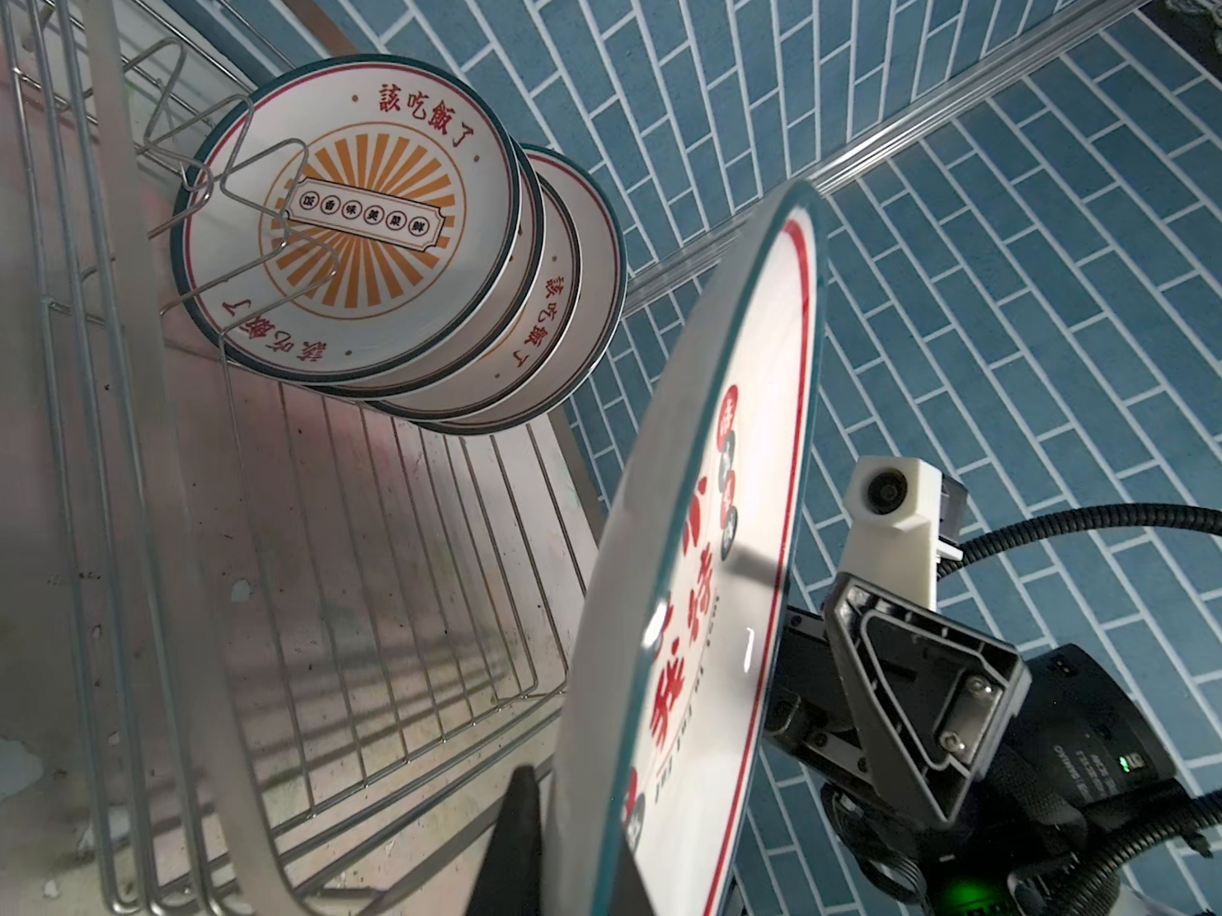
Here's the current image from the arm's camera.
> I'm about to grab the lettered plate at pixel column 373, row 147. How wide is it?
0.183 meters
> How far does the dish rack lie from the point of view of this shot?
0.310 meters
